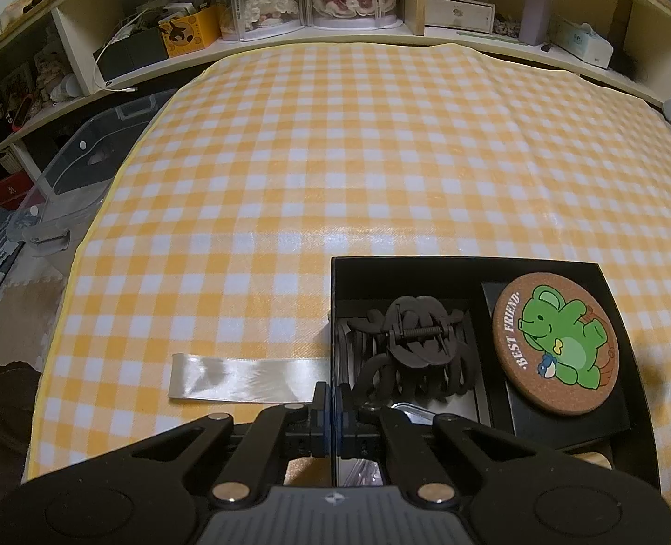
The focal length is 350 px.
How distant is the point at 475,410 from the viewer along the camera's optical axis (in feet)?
0.659

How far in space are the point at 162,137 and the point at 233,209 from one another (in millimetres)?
193

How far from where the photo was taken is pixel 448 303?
0.744ft

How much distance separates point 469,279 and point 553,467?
0.169 meters

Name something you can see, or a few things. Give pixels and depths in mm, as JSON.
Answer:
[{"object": "black box", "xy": [473, 267], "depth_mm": 208}, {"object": "white ribbon strip", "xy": [246, 379], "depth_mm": 223}, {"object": "green bear", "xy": [555, 341], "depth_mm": 175}]

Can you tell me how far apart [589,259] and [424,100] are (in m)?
0.291

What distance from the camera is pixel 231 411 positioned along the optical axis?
212 mm

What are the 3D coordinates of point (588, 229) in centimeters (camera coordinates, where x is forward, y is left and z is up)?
(30.9, -27.9, 5.6)

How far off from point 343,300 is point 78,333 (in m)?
0.232

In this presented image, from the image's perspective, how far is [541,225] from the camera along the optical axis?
1.016ft

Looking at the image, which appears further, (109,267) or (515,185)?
(515,185)

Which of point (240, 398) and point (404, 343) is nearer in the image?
point (404, 343)

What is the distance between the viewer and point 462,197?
12.83 inches

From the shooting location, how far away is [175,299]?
0.851ft

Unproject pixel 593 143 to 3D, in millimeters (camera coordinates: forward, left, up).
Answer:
(394, -390, 211)

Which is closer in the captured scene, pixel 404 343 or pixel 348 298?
pixel 404 343

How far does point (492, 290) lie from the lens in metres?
0.209

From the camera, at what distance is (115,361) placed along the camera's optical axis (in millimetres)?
228
